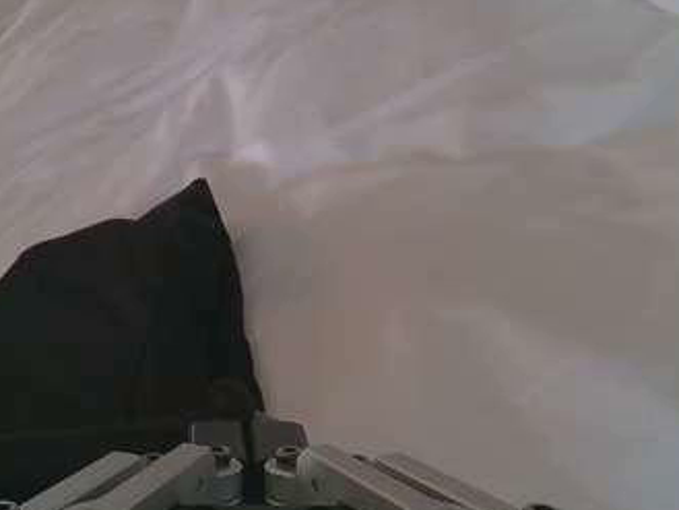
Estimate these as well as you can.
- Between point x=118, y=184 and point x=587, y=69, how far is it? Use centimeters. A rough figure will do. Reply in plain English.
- Point x=118, y=184 lies at a distance from point x=587, y=69 of about 27 centimeters.
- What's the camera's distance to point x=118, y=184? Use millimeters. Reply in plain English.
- From the viewpoint of this photo, point x=118, y=184 is 482 millimeters away.
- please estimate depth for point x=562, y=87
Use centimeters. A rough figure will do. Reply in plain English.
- The distance from the camera to point x=562, y=87 is 39 centimeters.
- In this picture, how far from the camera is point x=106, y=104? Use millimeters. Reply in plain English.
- Seen from the camera, point x=106, y=104 lies at a depth of 635 millimeters.
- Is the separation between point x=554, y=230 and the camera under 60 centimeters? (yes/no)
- Yes.
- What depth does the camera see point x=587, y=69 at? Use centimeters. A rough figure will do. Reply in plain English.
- Measured from the camera, point x=587, y=69 is 40 centimeters away.
